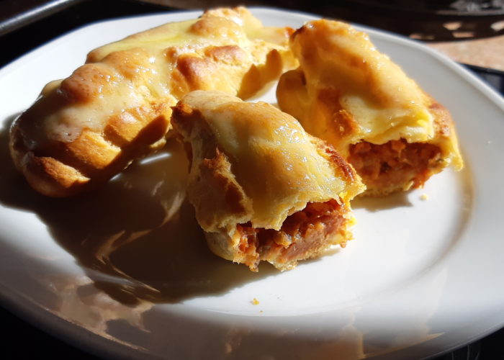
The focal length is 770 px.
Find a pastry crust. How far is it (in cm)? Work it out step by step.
Location: (140, 96)
Edge pixels: (16, 163), (289, 29)
Size in the image = √((289 - 16)² + (163 - 29)²) = 304 px
True size ≈ 12.5 cm
Distance from the camera = focal length × true size / size in the image = 770 × 12.5 / 304 = 31.7 cm
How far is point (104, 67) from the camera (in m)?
0.31
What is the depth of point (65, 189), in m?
0.30
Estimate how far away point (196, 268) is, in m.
0.30
